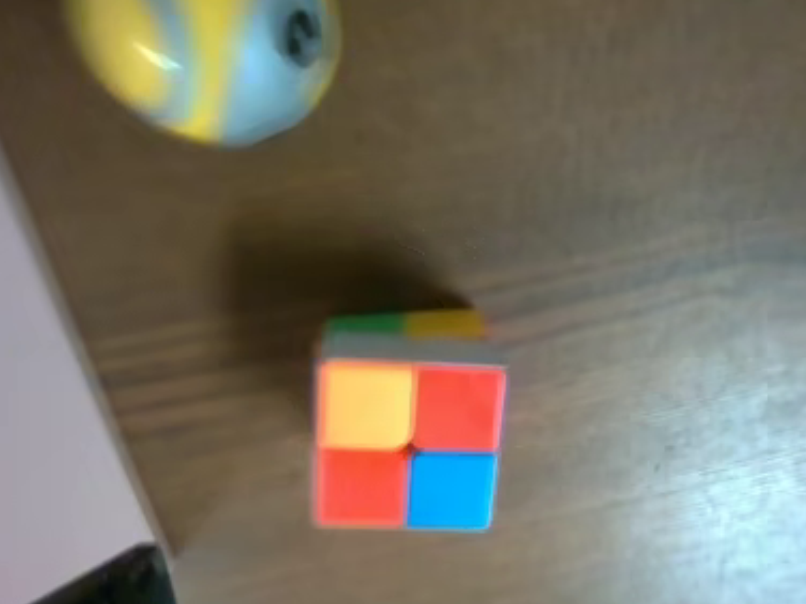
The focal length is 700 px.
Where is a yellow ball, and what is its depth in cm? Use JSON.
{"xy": [204, 22], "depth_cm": 15.0}
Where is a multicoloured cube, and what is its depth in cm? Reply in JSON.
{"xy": [410, 365], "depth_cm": 18.5}
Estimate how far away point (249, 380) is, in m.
0.233
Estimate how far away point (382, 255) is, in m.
0.226
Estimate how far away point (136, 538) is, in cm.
23.4
